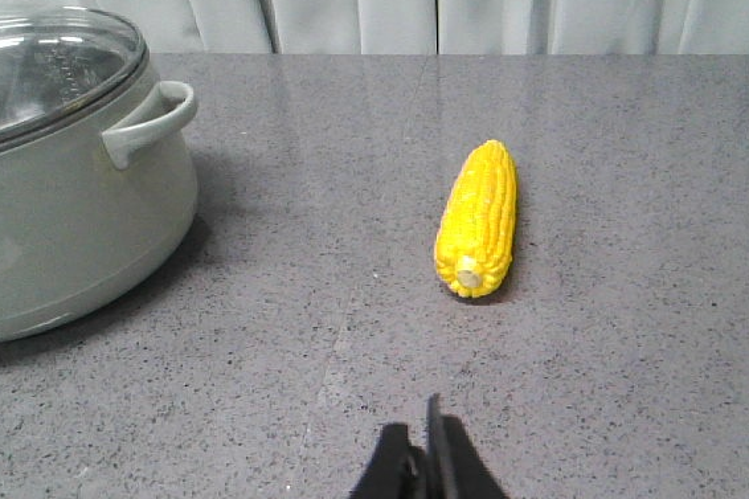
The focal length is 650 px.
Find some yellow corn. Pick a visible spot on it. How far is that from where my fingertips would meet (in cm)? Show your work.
Where the fingertips would meet: pixel (428, 471), depth ~ 11.7 cm
Yellow corn: pixel (473, 252), depth ~ 40.8 cm
Ahead = object depth - fingertip depth = 40.8 - 11.7 = 29.1 cm
Right of the fingertips ~ 3.6 cm
Down from the fingertips ~ -5.8 cm
Distance = sqrt(ahead**2 + right**2 + down**2) = sqrt(29.1**2 + 3.6**2 + (-5.8)**2) = 29.9 cm
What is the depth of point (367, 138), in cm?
61.5
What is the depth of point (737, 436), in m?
0.343
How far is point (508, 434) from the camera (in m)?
0.351
